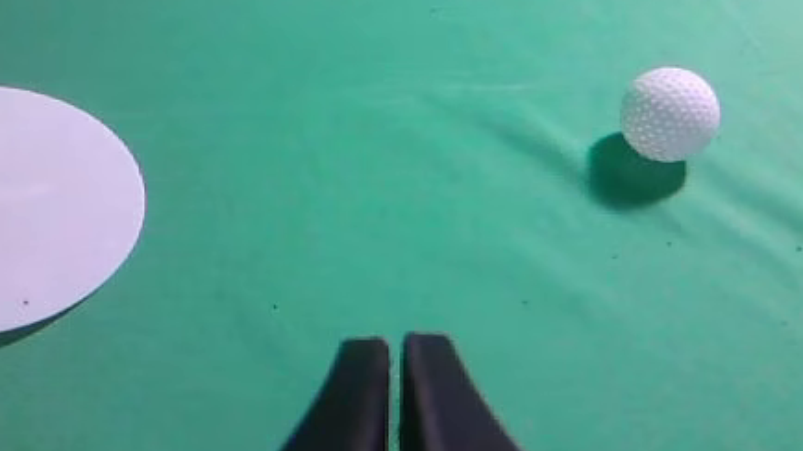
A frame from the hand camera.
A card covers exactly one half of the image, left or right. Which half must it be if the dimpled white golf ball is showing?
a: left
b: right
Answer: a: left
Does the dimpled white golf ball come before or after the image centre in a left-to-right scan?
a: after
b: before
Answer: a: after
